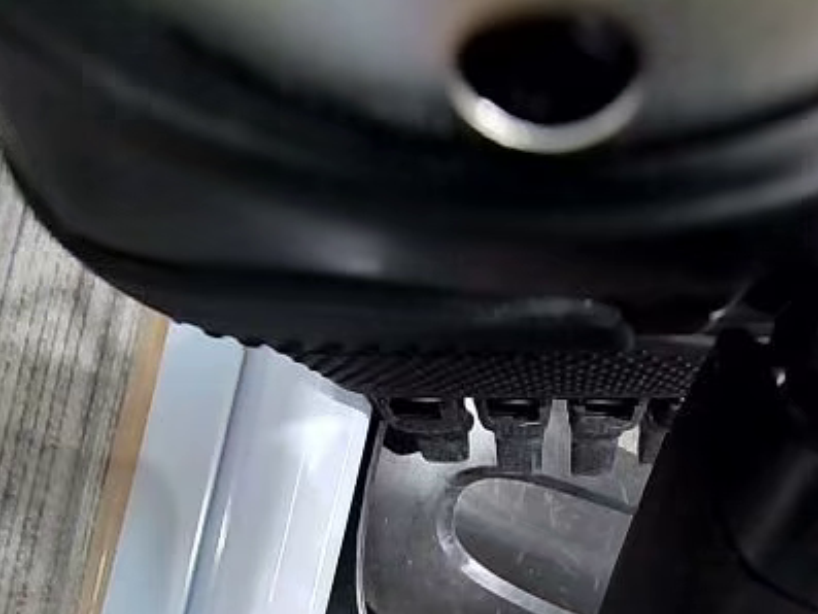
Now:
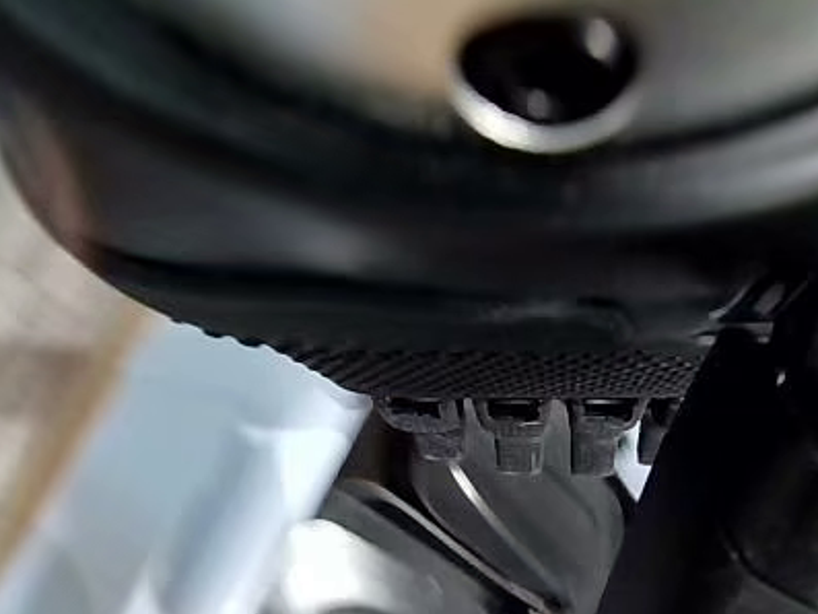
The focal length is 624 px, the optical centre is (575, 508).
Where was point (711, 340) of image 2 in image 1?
on the gripper
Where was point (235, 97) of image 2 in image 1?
on the gripper
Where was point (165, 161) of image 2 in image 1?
on the gripper
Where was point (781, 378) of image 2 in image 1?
on the gripper
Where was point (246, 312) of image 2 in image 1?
on the gripper
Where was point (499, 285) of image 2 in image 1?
on the gripper
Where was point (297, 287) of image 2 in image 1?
on the gripper
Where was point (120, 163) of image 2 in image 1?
on the gripper
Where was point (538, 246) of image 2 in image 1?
on the gripper
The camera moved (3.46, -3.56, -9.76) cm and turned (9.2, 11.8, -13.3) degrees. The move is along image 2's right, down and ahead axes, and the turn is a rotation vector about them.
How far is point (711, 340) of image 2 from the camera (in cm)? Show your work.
In image 1: it moves with the camera, so can't triangulate
Depth ≈ 6.3 cm
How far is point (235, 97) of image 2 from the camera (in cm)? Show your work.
In image 1: it moves with the camera, so can't triangulate
Depth ≈ 4.5 cm
